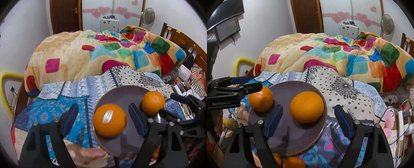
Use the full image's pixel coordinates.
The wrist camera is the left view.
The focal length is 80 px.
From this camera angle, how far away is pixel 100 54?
35.2cm

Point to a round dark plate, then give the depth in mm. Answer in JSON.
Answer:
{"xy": [121, 94], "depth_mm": 214}

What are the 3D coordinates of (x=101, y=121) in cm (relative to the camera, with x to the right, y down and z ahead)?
(-0.4, 6.2, 12.0)

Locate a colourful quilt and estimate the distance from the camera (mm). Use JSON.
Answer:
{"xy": [103, 51], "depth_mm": 373}

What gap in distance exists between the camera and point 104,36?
2.302 feet

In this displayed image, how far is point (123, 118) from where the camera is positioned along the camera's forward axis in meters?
0.130

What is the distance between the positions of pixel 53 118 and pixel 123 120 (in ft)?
0.579

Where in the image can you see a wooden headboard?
[181, 39]

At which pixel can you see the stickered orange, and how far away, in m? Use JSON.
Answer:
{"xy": [110, 121], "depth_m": 0.118}

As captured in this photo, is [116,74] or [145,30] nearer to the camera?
[116,74]

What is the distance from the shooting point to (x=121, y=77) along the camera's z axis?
30.5 cm

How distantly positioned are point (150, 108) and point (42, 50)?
62.4 cm

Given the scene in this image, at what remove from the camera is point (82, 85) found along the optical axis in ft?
1.038

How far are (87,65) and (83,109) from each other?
22.5cm

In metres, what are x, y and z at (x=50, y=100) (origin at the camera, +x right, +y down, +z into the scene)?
(-0.190, 0.063, 0.233)

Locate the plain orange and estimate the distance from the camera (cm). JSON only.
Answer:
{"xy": [152, 103], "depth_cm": 15.2}

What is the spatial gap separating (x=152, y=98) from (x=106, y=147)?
14.4cm

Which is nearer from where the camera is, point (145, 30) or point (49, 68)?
point (49, 68)

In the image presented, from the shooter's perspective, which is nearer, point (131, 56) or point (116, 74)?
point (116, 74)

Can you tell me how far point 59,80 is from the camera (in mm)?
333

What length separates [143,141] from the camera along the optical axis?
12.9 centimetres

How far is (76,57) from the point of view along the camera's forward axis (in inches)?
14.68
